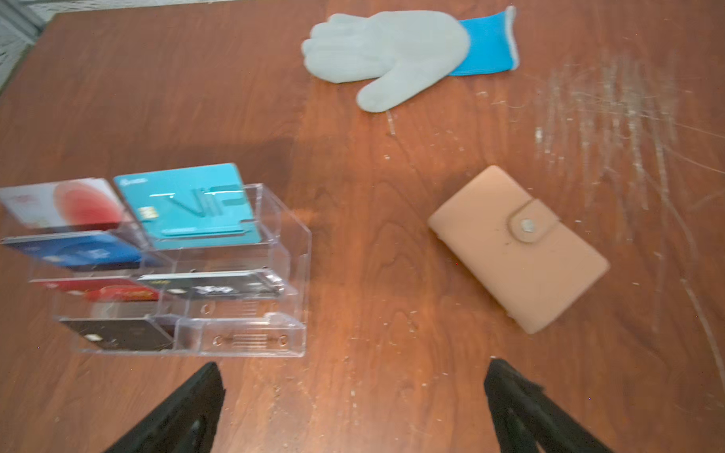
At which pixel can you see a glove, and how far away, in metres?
[384,48], 0.291 metres

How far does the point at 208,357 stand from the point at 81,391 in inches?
5.22

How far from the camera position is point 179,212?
0.18m

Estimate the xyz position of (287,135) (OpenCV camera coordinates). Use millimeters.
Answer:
(-86, -96, 298)

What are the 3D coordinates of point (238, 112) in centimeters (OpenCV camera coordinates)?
(-15.1, -13.0, 31.9)

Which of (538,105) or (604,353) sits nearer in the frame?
(604,353)

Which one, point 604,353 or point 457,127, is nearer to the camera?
point 604,353

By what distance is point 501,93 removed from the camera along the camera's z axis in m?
0.28

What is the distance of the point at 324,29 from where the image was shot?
306mm

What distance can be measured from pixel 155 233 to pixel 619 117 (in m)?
0.40

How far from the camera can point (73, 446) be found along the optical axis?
230mm

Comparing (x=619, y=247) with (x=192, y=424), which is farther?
(x=619, y=247)

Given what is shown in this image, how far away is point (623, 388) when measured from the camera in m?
0.19

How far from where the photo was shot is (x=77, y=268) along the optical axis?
0.22 meters

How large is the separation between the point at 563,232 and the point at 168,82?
48.0 centimetres

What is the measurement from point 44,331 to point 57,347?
0.03 metres

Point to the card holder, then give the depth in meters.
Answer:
[520,246], 0.204 meters

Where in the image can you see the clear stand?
[244,340]

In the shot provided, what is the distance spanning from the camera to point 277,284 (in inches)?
7.57

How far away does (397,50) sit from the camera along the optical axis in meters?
0.29
